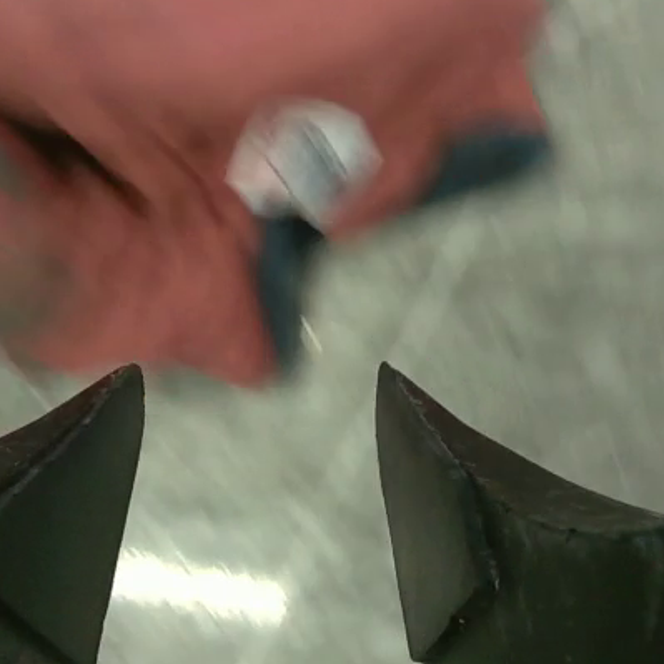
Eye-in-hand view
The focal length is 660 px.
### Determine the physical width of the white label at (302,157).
Approx. 5.6 centimeters

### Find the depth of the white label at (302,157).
Approx. 26.8 centimeters

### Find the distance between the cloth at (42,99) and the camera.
Approx. 27.6 centimeters

